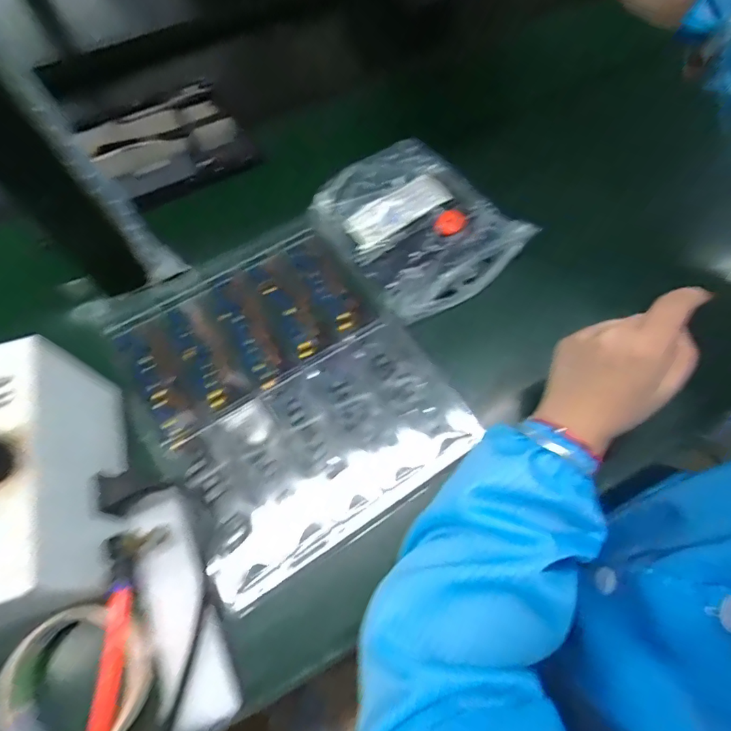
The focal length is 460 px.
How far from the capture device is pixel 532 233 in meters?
0.407

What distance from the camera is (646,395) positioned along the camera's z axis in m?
0.292

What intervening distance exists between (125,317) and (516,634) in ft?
1.283

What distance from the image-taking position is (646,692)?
245 millimetres

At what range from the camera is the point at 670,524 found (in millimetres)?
316

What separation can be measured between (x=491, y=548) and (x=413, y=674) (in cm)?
7.9

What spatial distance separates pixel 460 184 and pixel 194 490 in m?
0.374

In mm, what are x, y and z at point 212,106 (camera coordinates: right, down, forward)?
(-173, -292, 518)

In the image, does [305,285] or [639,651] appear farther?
[305,285]

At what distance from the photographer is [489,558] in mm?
266

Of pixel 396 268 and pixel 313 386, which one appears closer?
pixel 313 386

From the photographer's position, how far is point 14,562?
0.793ft

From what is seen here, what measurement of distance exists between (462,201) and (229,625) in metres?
0.414

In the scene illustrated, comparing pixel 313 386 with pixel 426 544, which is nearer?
pixel 426 544

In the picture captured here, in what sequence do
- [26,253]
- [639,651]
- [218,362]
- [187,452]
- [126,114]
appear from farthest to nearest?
[126,114], [26,253], [218,362], [187,452], [639,651]

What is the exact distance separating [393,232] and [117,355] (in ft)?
0.881

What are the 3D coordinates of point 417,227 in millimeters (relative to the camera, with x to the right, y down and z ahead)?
(49, -132, 435)

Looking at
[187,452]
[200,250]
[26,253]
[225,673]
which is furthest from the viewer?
[200,250]

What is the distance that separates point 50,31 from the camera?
805mm

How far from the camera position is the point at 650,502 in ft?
1.145

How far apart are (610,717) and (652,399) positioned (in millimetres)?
185

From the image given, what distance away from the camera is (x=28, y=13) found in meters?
0.767

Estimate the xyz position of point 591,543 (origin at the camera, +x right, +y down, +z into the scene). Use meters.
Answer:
(0.148, 0.116, 0.298)
